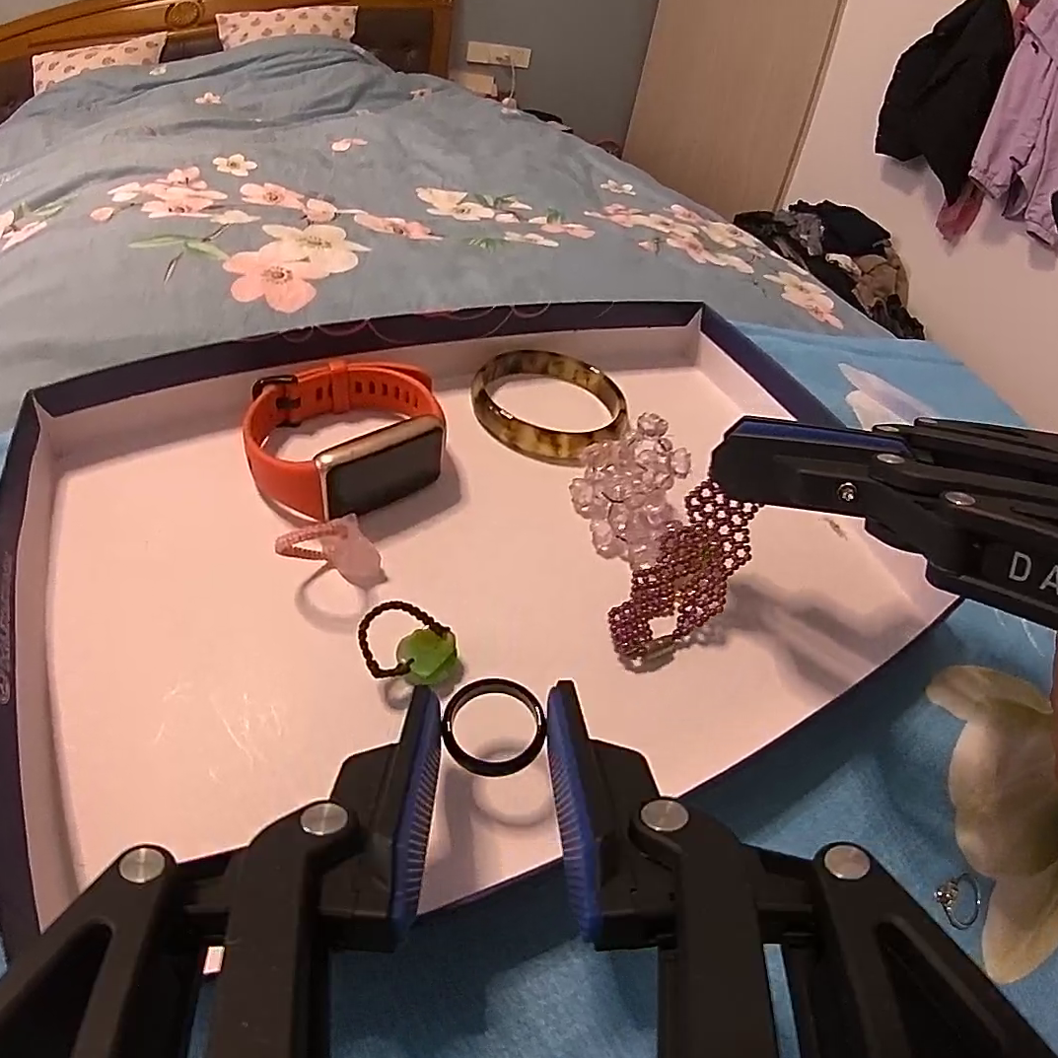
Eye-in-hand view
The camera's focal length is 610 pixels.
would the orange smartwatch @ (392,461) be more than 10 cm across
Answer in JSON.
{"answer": false}
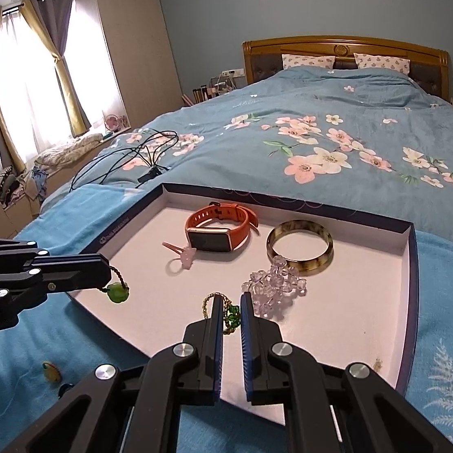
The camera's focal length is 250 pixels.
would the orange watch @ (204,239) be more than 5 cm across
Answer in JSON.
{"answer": true}
